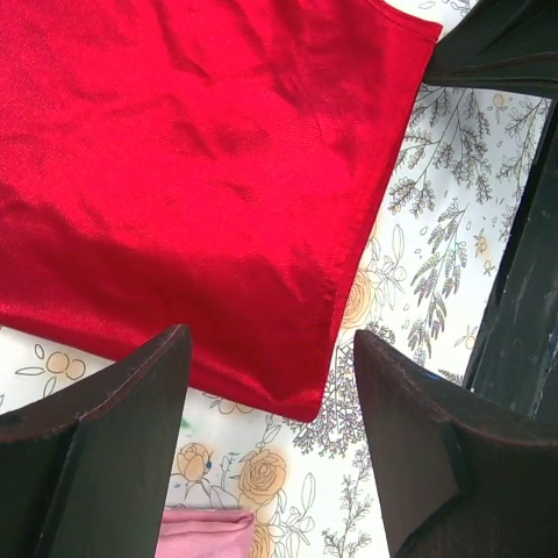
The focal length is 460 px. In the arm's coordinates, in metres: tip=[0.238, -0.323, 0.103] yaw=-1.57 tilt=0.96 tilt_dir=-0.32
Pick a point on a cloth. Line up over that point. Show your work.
Cloth: pixel (135, 167)
Where the gripper would land: (206, 321)
Offset right in the image ≈ -0.034 m
Offset up in the image ≈ 0.071 m
Image right, in the arm's axes = (cos(yaw), sin(yaw)) = (cos(-1.57), sin(-1.57)) = (0.001, -1.000)
Image up, in the arm's axes = (-sin(yaw), cos(yaw)) = (1.000, 0.001)
Move = offset right × image right + offset up × image up = -0.034 × (0.001, -1.000) + 0.071 × (1.000, 0.001) = (0.071, 0.034) m
Target = tip + move = (0.238, -0.323) + (0.071, 0.034) = (0.309, -0.289) m
Distance to move = √(0.071² + 0.034²) = 0.079 m
Lined up before moving (within 0.02 m)? 0.079 ≥ 0.02, so no
